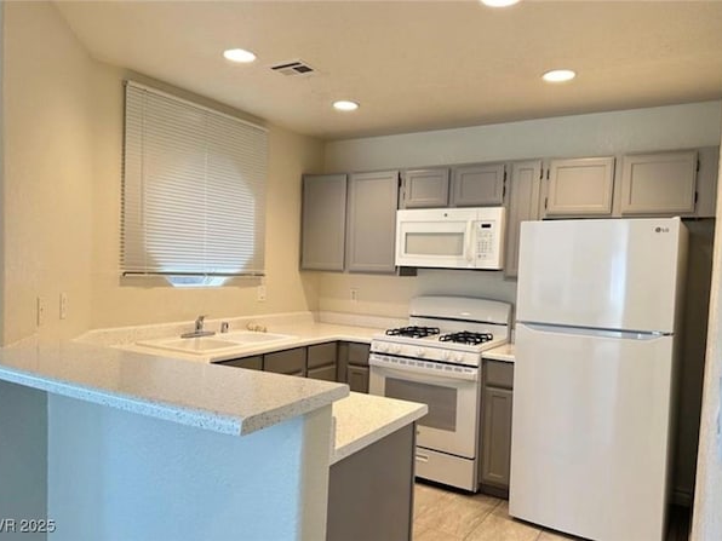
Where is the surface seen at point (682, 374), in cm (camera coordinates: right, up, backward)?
(187, -61, -298)

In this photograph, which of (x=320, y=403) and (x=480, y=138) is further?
(x=480, y=138)

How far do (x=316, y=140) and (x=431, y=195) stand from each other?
1.27 meters

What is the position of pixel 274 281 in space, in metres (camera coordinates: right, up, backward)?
(-0.67, -0.08, -3.99)

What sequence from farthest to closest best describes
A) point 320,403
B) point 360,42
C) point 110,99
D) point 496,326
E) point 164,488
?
point 496,326 → point 110,99 → point 360,42 → point 164,488 → point 320,403

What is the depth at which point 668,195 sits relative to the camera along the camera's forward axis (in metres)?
2.86

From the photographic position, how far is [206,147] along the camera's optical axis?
3339mm

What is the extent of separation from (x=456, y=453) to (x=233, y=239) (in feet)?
6.67

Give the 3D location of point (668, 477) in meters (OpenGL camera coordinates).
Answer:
(1.53, -1.03, -2.55)

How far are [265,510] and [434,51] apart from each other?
2.09 metres

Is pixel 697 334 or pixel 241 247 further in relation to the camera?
pixel 241 247

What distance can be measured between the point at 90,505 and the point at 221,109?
266 centimetres

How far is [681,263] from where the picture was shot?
256cm

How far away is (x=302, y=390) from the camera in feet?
3.43

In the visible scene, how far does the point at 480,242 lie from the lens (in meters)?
3.35

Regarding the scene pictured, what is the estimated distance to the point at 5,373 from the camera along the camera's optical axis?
1220 mm

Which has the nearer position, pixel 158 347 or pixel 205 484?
pixel 205 484

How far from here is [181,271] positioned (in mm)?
3242

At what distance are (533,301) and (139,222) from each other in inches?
88.3

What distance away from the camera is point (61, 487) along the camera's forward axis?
4.72ft

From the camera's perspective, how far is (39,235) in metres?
2.04

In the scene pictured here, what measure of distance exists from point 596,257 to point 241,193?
2332 mm

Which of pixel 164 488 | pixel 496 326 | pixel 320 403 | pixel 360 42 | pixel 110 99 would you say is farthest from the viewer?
pixel 496 326
